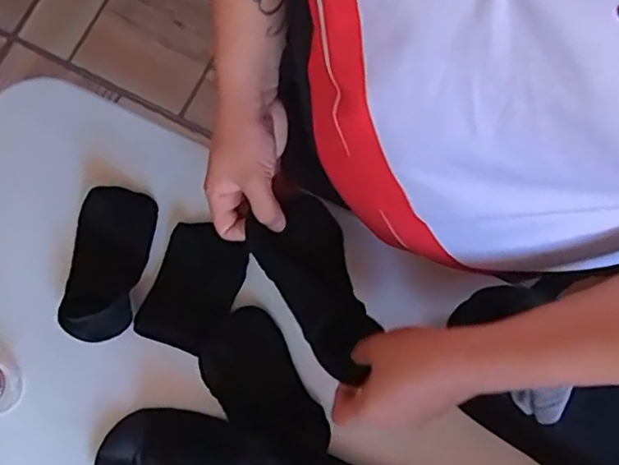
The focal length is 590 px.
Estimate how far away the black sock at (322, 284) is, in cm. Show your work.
Endpoints: (249, 213), (357, 386)
True span ≈ 16.5 cm
Span in the image = √((357 − 249)² + (386 − 213)²) = 204 px
Depth = focal length × true span ÷ span in the image = 590 × 16.5 ÷ 204 = 47.7 cm
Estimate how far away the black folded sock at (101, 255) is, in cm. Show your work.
Endpoints: (125, 188), (88, 342)
True span ≈ 14.5 cm
Span in the image = √((125 − 88)² + (342 − 188)²) = 158 px
Depth = focal length × true span ÷ span in the image = 590 × 14.5 ÷ 158 = 54.1 cm
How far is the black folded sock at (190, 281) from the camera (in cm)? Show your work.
Endpoints: (210, 222), (158, 341)
True span ≈ 12.0 cm
Span in the image = √((210 − 158)² + (341 − 222)²) = 130 px
Depth = focal length × true span ÷ span in the image = 590 × 12.0 ÷ 130 = 54.5 cm
